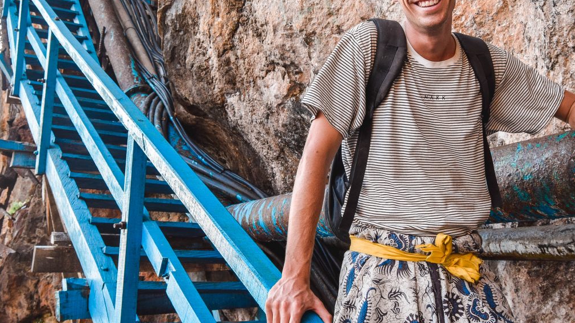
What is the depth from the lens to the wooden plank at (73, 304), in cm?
324.8
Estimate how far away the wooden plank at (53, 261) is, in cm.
422.3
